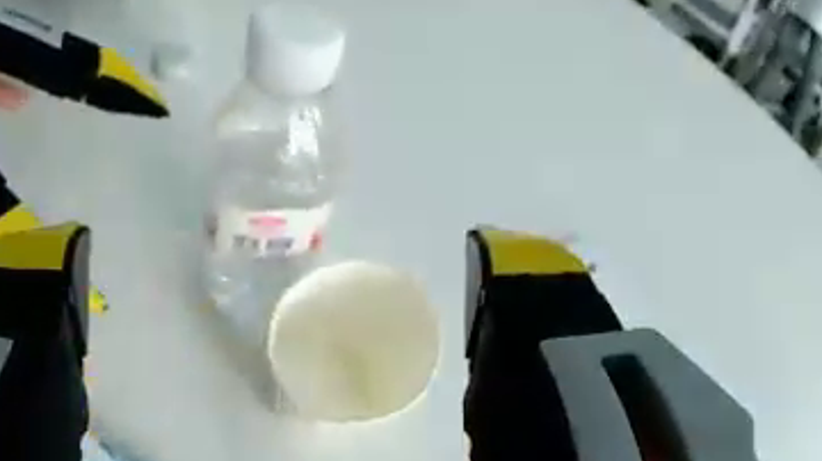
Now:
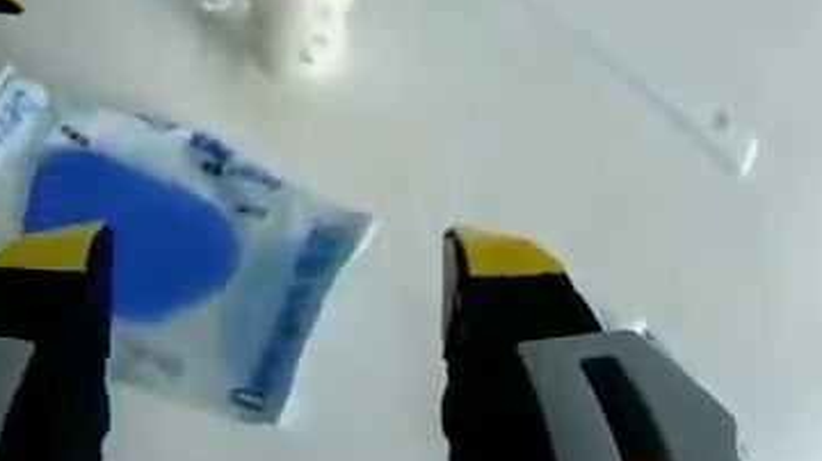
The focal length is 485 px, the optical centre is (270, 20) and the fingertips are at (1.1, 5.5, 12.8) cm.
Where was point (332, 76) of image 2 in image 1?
[345, 435]
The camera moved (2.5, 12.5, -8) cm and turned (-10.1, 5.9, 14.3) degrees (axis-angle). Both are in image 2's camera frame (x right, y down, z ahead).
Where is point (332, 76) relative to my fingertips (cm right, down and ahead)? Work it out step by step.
In image 1: (345, 435)
Lens distortion: too large to triangulate
Estimated depth ≈ 28.6 cm
Right of the camera = (x - centre x) × depth / focal length = (332 - 270) × 28.6 / 485 = 3.7 cm
Down from the camera = (y - centre y) × depth / focal length = (76 - 20) × 28.6 / 485 = 3.3 cm
From the fingertips = (right, down, depth) - fingertips = (3.7, 3.3, 28.6) - (1.1, 5.5, 12.8) = (2.6, -2.2, 15.8) cm
Between the fingers? no
